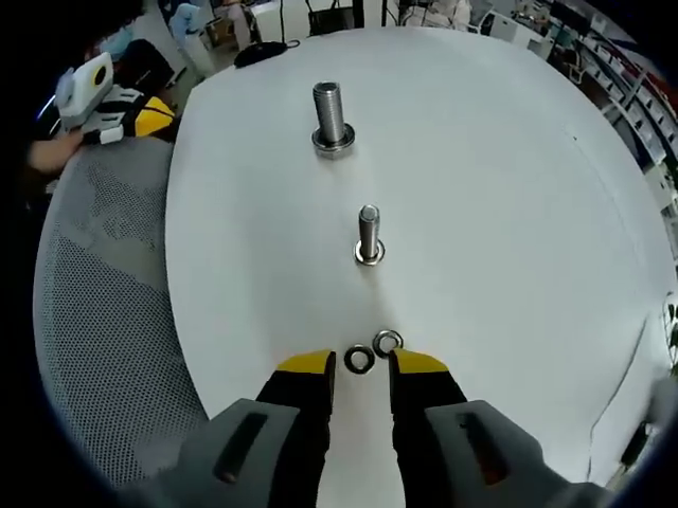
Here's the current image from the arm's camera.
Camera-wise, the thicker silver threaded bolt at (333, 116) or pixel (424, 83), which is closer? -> thicker silver threaded bolt at (333, 116)
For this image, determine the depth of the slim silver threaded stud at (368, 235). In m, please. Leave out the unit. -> 0.112
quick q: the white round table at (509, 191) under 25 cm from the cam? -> yep
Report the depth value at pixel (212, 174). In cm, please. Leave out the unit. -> 18.9
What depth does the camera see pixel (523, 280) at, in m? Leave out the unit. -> 0.138
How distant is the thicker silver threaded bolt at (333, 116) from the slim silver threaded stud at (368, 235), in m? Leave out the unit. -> 0.101
